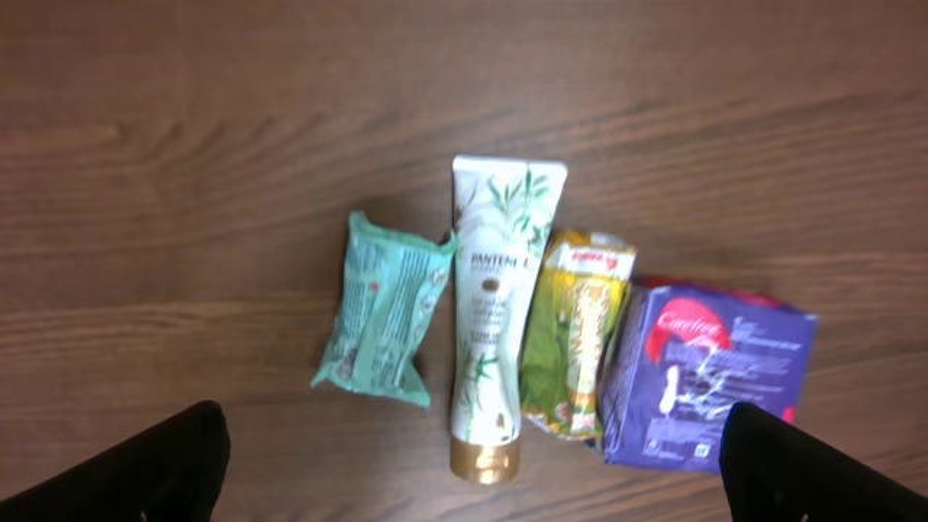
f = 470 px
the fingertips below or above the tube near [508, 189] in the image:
below
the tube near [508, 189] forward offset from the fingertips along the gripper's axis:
23.1 centimeters
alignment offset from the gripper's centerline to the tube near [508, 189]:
2.8 centimeters right and 2.2 centimeters down
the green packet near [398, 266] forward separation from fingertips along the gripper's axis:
20.0 centimeters
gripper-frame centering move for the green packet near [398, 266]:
4.3 centimeters left and 6.3 centimeters down
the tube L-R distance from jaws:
2.8 centimeters right
